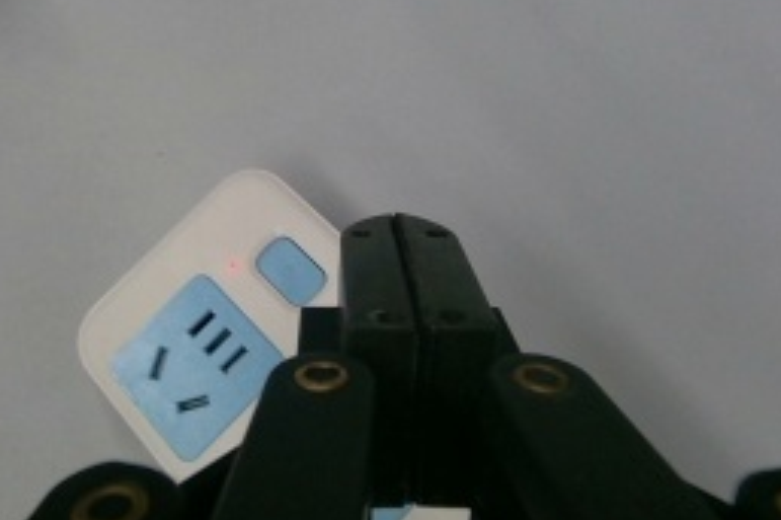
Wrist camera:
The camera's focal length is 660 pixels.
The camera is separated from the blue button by 16.7 centimeters.
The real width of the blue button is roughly 1.2 centimeters.
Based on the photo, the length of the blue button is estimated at 1.8 centimeters.
